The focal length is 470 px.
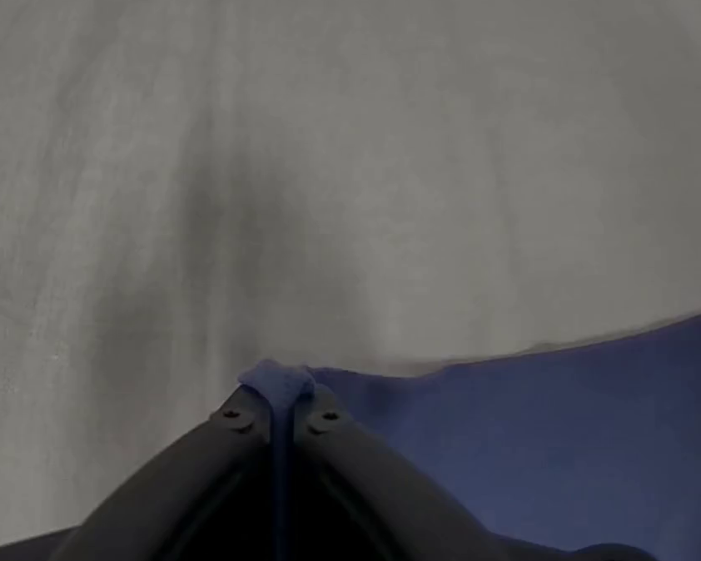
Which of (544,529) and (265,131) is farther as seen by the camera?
(265,131)

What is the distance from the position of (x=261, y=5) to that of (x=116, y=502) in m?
0.25

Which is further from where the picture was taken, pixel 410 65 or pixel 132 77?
pixel 410 65

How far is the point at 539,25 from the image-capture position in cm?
27.7

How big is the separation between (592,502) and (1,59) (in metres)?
0.34

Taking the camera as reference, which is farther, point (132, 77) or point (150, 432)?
point (132, 77)

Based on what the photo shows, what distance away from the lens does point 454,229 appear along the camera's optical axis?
0.635 ft

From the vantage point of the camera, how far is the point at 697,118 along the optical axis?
278 millimetres

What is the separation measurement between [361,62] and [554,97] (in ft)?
0.38

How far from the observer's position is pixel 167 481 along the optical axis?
0.245 ft

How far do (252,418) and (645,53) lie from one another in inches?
15.00

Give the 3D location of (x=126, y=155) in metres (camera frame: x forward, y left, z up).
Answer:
(0.174, 0.092, 0.049)

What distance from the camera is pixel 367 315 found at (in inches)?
6.75

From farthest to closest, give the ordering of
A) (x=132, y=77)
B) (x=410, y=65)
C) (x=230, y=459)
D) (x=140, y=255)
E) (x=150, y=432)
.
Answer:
(x=410, y=65)
(x=132, y=77)
(x=140, y=255)
(x=150, y=432)
(x=230, y=459)

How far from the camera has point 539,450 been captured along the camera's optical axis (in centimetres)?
16.2

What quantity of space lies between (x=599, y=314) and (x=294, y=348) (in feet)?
0.44

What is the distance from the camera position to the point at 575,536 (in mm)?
152

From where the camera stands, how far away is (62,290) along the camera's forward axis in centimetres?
14.8

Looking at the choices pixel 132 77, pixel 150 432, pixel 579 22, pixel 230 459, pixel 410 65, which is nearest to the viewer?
pixel 230 459

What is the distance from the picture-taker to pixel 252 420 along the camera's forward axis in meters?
0.10

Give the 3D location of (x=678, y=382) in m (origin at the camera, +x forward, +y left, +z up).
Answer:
(0.184, -0.149, -0.053)

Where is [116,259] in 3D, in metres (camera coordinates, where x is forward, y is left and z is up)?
(0.157, 0.084, 0.005)

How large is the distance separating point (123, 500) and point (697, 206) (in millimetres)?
310
